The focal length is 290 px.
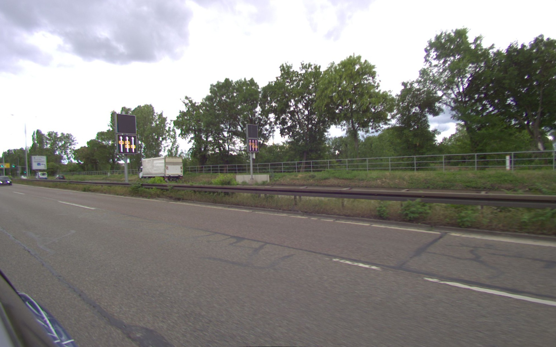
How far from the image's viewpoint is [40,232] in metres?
8.19

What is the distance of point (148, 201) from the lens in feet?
55.6

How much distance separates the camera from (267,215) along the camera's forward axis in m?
10.6

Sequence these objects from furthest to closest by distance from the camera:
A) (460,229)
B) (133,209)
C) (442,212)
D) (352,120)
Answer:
(352,120) → (133,209) → (442,212) → (460,229)

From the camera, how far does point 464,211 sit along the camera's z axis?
284 inches

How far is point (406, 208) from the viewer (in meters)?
8.43

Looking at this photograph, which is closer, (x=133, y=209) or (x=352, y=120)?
(x=133, y=209)

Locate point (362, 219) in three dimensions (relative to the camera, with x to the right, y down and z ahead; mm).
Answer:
(2673, 1370, 8674)

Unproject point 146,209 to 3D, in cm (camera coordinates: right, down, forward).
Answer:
(-579, 164, 1311)

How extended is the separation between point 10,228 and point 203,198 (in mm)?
7254

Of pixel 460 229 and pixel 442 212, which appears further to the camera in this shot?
pixel 442 212

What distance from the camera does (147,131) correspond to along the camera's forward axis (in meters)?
61.4

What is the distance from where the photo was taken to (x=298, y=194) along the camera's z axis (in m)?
10.8

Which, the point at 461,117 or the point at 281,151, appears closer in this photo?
the point at 461,117

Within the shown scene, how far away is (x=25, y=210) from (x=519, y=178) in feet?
89.5

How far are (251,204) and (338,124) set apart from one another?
2463 cm

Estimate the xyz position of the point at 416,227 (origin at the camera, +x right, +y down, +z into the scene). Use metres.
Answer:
(3.76, 1.40, 7.61)

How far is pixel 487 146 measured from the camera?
23.6m

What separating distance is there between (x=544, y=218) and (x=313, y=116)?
118ft

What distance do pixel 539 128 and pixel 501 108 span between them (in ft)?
9.43

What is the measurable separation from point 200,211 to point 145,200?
741 cm

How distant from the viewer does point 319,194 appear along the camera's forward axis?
10215 mm

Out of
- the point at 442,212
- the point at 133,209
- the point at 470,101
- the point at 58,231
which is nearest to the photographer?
the point at 442,212
